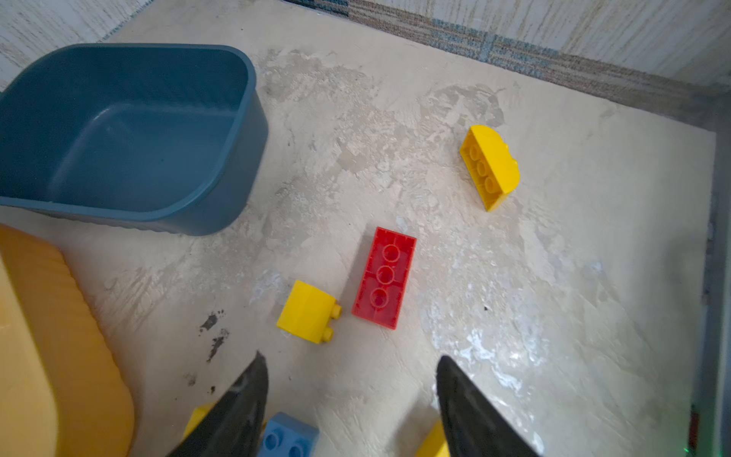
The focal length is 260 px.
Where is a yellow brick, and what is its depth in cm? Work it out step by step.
Pixel: (310, 308)
Edge pixels: (286, 302), (328, 321)
Span in pixels = √((328 - 286)² + (321 - 302)²) = 46 px
True span ≈ 3.3 cm
Distance = focal length · true span / span in pixels = 260 · 3.3 / 46 = 18.7 cm
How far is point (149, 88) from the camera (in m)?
0.281
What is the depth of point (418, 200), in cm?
23.0
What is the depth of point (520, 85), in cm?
27.0
